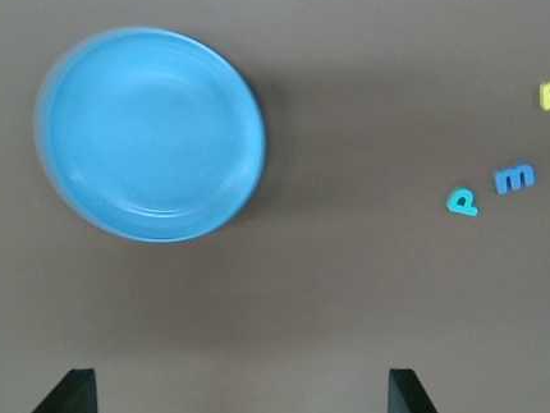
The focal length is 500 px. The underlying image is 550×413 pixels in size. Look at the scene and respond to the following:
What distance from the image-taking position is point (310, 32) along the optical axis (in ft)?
1.41

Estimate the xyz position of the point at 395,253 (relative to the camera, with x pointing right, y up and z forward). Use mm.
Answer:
(126, -49, 518)

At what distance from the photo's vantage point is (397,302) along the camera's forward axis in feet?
1.78

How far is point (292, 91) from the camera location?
0.45 m

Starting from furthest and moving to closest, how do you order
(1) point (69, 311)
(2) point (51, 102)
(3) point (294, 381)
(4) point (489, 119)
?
(3) point (294, 381), (1) point (69, 311), (4) point (489, 119), (2) point (51, 102)

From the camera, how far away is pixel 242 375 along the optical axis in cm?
57.6

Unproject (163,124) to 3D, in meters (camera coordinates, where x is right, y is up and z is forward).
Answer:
(-0.102, 0.075, 0.451)

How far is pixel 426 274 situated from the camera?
0.53 m

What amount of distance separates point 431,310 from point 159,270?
11.72 inches

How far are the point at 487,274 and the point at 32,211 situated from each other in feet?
1.56

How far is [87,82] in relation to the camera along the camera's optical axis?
1.413ft

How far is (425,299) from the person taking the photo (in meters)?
0.54

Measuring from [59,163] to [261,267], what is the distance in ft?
0.73

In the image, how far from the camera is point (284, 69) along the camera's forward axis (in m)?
0.44

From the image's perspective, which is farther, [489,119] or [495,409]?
[495,409]

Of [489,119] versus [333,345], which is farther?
[333,345]

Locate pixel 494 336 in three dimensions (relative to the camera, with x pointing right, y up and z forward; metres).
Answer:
(0.248, -0.148, 0.563)

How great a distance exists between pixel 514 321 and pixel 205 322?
13.57 inches

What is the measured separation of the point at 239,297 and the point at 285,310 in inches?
2.06

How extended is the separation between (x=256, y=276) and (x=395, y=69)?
249 millimetres

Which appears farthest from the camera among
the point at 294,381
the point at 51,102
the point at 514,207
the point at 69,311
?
the point at 294,381

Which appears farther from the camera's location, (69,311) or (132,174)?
(69,311)

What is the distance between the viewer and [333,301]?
0.54 metres
